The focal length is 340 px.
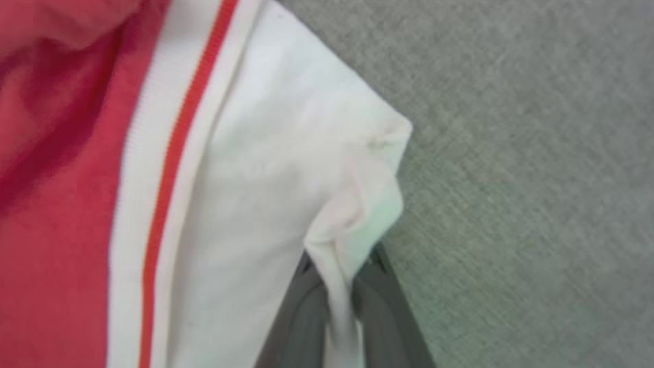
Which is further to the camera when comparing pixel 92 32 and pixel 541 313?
pixel 541 313

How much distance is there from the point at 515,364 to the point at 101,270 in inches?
5.04

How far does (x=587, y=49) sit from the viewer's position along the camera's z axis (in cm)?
8.6

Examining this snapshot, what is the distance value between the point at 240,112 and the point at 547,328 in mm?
113

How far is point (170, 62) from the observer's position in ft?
0.259

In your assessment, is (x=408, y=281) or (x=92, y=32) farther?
(x=408, y=281)

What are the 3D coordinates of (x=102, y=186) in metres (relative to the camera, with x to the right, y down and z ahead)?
(-0.056, 0.001, 0.084)

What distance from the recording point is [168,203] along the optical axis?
86 mm

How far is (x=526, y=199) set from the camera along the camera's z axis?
92mm

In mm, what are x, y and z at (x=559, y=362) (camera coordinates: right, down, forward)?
(78, 60, 104)

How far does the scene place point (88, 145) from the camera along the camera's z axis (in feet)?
0.270

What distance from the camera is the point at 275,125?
0.282 feet

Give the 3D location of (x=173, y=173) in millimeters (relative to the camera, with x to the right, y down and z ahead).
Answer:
(-38, -3, 84)

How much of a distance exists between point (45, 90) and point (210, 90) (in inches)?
1.50

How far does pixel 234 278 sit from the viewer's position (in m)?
0.092

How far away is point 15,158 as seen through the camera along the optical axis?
0.080 metres

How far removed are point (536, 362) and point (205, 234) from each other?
112 millimetres

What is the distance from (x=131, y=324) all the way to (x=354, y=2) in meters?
0.104

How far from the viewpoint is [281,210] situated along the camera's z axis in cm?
9.0

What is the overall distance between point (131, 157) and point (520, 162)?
0.101 m
